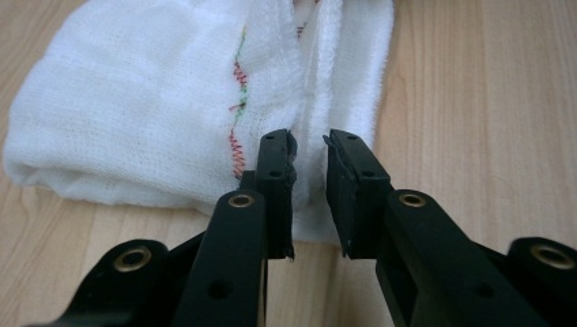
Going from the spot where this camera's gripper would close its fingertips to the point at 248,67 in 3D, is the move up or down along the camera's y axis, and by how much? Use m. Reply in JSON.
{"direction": "up", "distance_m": 0.032}

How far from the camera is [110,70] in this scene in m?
0.117

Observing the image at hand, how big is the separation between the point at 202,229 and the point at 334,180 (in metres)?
0.061

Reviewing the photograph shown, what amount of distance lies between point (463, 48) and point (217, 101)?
0.403 ft

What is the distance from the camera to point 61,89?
11.1 cm

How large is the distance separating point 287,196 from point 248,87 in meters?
0.050

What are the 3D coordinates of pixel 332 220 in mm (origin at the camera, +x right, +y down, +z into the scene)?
(15, 20, 103)

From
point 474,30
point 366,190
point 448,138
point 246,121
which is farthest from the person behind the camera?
point 474,30

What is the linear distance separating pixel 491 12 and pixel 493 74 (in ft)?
0.130

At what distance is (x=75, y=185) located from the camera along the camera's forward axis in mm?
125

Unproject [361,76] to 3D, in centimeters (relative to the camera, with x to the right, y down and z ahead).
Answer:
(3.3, -3.9, 13.3)

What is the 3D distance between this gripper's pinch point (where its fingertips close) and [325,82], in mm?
27

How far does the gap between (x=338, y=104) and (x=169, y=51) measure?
75 mm

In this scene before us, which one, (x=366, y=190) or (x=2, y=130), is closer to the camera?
(x=366, y=190)

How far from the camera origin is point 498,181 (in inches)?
4.64

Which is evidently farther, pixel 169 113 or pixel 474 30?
pixel 474 30

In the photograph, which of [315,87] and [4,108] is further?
[4,108]

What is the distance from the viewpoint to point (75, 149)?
11.6 cm

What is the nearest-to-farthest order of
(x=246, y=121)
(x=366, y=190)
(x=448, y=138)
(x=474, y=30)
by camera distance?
(x=366, y=190) → (x=246, y=121) → (x=448, y=138) → (x=474, y=30)

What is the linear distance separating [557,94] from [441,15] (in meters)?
0.066

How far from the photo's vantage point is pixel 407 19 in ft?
0.509

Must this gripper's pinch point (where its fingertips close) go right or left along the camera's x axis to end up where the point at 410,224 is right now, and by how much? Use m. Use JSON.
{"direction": "right", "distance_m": 0.022}

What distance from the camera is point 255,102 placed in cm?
10.8

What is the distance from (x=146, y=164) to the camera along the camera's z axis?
116 millimetres

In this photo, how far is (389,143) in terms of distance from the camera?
12.9 cm

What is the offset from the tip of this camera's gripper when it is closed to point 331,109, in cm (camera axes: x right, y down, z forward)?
(1.3, -1.7, 1.2)

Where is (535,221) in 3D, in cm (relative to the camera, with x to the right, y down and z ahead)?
(9.3, 2.2, 11.1)
